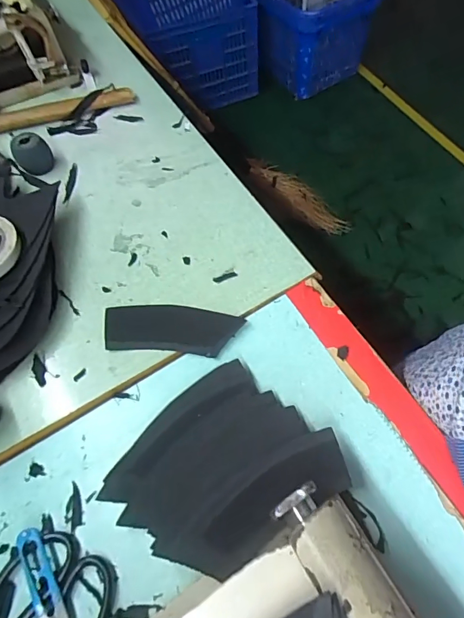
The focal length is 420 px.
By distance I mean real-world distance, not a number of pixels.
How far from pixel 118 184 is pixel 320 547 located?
1.713 ft

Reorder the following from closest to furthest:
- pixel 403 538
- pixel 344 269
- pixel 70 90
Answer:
1. pixel 403 538
2. pixel 70 90
3. pixel 344 269

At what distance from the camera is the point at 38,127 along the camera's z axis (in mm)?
667

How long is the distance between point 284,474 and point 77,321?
292 millimetres

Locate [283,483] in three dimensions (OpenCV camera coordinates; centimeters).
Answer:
(5.1, 15.8, 40.4)

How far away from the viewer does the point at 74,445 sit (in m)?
0.47

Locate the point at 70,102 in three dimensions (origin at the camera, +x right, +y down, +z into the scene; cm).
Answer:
(-25.6, -34.0, 67.1)

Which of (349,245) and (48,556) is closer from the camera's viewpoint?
(48,556)

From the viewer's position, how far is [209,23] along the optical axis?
1445mm

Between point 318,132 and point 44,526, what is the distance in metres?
1.59

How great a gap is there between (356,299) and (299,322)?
0.89m

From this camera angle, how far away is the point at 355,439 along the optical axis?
437mm

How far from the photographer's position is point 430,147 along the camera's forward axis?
1528 millimetres

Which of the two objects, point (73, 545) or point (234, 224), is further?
point (234, 224)

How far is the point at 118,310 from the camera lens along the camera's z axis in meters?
0.52

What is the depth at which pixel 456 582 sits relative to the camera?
0.38 meters

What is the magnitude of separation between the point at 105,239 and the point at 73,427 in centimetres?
23.8

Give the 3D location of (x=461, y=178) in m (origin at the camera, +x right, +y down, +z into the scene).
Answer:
(0.881, -0.506, 1.453)

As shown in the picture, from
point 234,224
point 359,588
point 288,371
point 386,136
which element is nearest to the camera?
point 359,588

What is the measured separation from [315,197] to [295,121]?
0.47m

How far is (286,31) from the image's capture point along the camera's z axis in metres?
1.43

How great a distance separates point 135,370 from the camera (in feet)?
1.59

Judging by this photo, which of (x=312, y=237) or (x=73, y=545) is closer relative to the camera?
(x=73, y=545)
